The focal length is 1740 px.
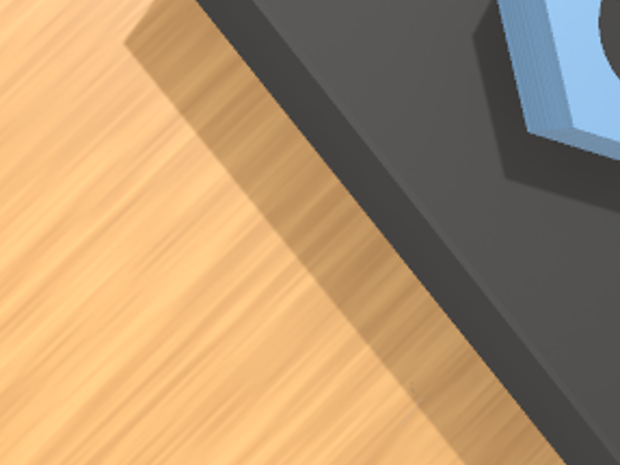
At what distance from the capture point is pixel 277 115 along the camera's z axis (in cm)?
25.5

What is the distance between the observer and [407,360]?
0.853 feet

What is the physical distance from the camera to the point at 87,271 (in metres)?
0.249

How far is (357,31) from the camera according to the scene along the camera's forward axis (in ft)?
0.734

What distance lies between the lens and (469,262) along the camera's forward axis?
0.228 m

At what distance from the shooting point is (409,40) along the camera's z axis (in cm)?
22.5
